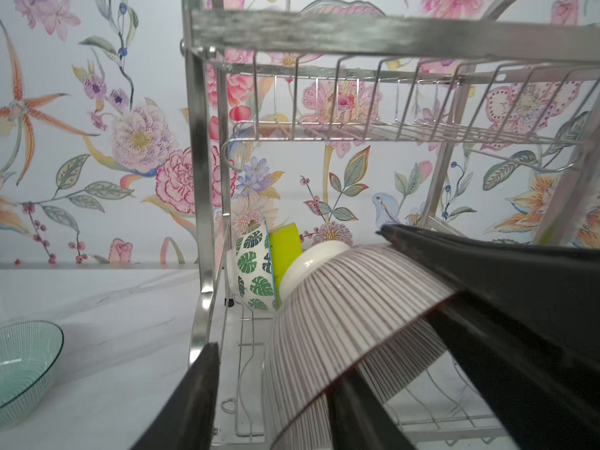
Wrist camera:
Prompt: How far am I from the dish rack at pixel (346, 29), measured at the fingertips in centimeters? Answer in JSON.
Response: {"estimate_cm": 12.3}

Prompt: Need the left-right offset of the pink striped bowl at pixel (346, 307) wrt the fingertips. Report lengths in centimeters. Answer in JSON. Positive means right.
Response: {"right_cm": 2.5}

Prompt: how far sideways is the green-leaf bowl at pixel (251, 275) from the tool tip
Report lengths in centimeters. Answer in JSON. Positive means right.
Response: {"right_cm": -2.0}

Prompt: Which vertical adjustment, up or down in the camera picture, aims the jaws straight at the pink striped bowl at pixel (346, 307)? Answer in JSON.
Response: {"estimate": "up"}

